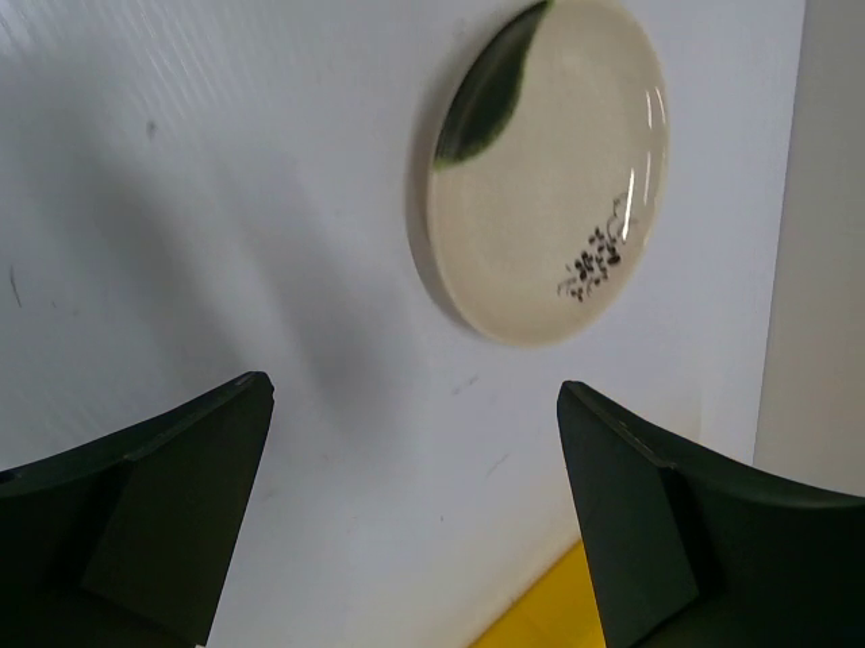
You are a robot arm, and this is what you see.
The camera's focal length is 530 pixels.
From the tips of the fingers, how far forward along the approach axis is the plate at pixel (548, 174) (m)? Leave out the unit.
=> 0.135
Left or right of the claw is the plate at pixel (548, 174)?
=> right
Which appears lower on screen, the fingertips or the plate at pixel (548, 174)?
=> the fingertips
